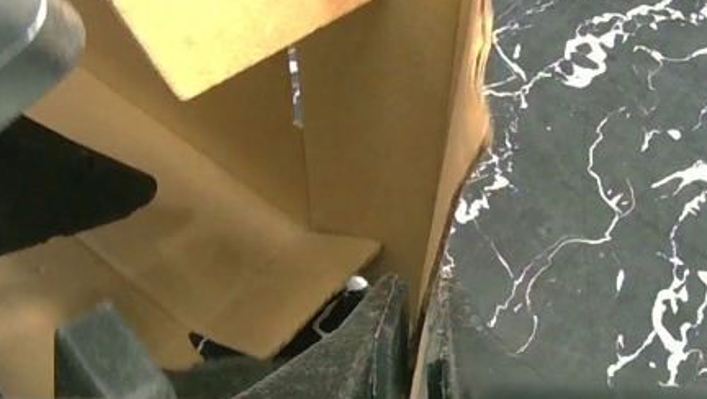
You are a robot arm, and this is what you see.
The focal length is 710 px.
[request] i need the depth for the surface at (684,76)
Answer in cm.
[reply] Maybe 35.5 centimeters.
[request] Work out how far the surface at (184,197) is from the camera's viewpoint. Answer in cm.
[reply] I'd estimate 30.1 centimeters.
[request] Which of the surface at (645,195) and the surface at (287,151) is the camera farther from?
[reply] The surface at (645,195), it's more distant.
